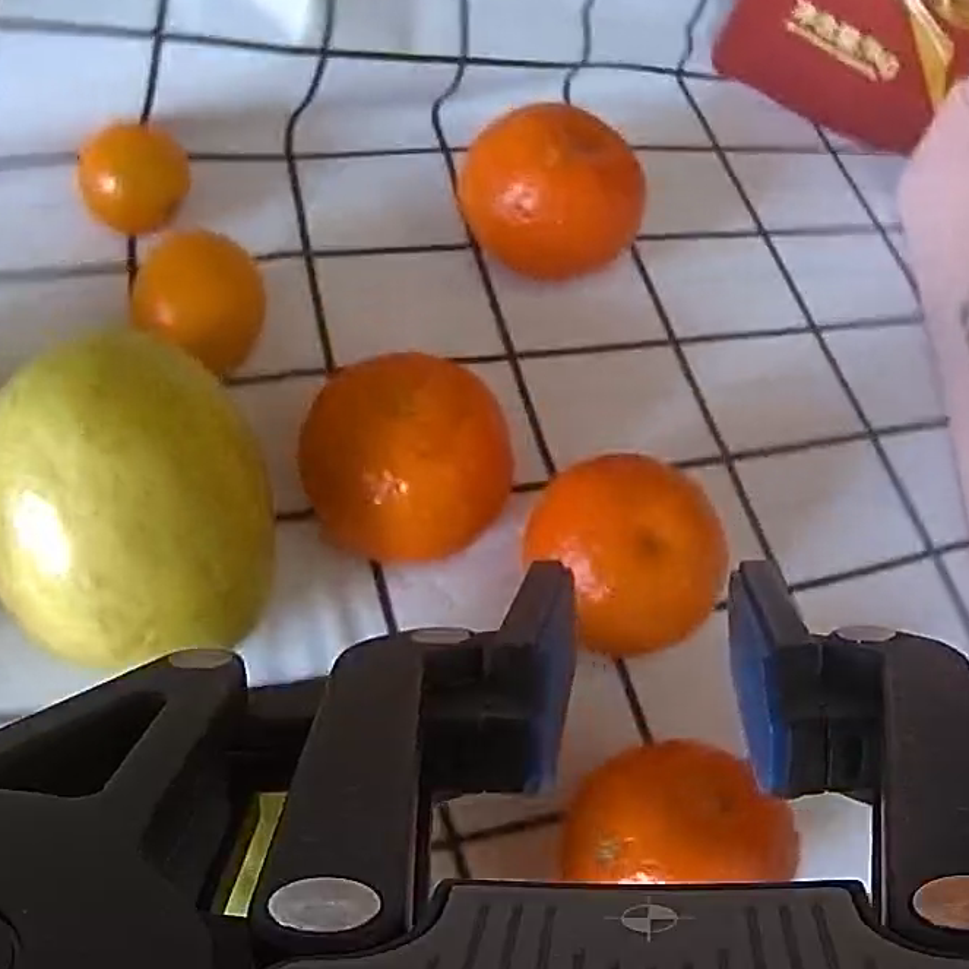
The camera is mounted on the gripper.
Q: width of the mandarin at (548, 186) less than 0.1 meters?
A) No
B) Yes
A: B
Q: Destination is the large orange fruit at (661, 813). Moving the mandarin there: closer to the camera or farther from the camera?
A) farther
B) closer
A: B
Q: In image coordinates, must the large orange fruit at (661, 813) move up or down to reach the mandarin?
A) up
B) down
A: A
